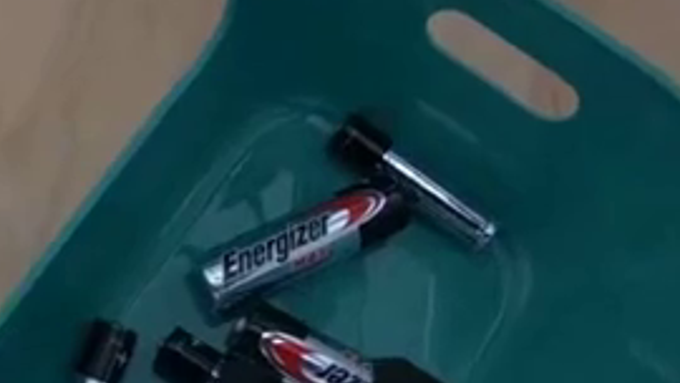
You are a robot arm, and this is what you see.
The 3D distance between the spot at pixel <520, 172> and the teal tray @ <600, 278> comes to 28 mm.
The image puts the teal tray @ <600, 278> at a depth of 178 mm.
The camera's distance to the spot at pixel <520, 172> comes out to 187 mm.
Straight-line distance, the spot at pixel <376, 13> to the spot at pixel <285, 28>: 19 mm.
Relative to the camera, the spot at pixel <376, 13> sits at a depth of 171 mm.
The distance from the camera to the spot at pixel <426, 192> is 192 mm.
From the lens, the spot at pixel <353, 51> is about 180 mm away.
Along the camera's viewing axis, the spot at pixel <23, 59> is 191 mm out.
